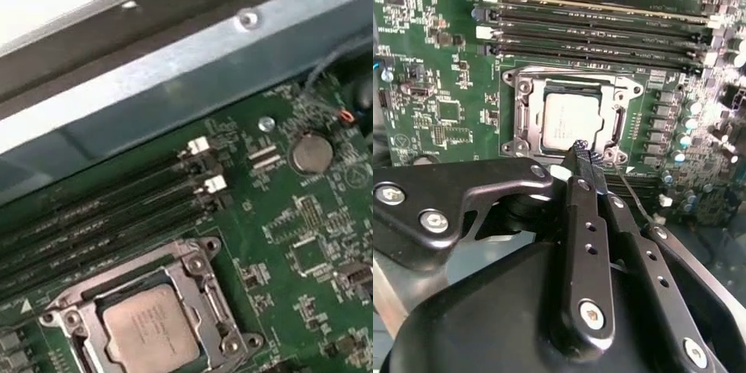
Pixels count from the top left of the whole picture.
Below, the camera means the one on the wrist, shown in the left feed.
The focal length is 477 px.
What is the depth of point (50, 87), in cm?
9.9
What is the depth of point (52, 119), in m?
0.099
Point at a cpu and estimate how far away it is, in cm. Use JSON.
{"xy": [147, 329], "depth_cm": 24.2}
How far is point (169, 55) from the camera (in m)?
0.098
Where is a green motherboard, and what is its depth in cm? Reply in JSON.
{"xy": [320, 239], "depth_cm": 25.0}
